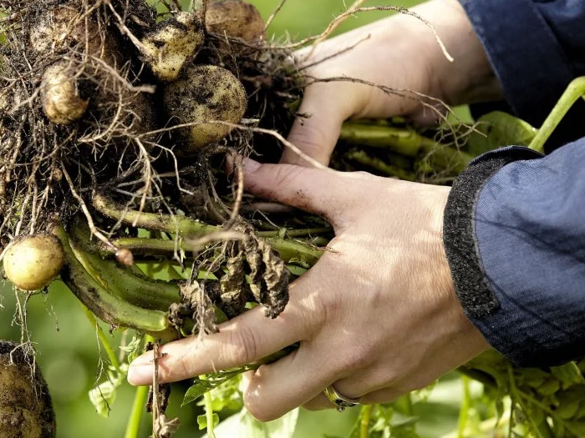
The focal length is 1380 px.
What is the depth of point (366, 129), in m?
0.852
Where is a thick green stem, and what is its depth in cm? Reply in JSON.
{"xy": [190, 232], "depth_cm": 71.8}
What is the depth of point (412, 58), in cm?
89.8
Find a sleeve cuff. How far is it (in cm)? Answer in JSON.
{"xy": [469, 249], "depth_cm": 70.5}
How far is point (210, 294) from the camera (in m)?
0.721
